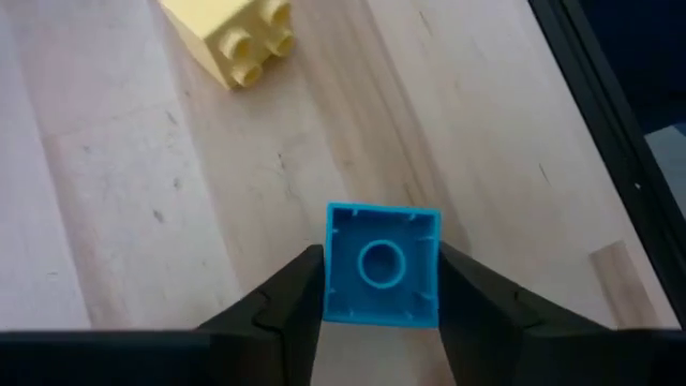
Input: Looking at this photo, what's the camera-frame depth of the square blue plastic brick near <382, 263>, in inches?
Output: I'd estimate 3.9 in.
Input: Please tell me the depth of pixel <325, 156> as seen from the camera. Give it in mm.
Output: I'd estimate 121 mm.
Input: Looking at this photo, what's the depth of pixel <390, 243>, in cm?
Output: Depth: 9.4 cm.
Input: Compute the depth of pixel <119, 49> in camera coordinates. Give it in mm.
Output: Depth: 120 mm.
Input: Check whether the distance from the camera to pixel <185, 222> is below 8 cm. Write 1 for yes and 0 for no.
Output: 0
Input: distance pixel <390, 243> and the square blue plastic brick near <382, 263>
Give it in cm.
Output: About 0.8 cm, straight-line.
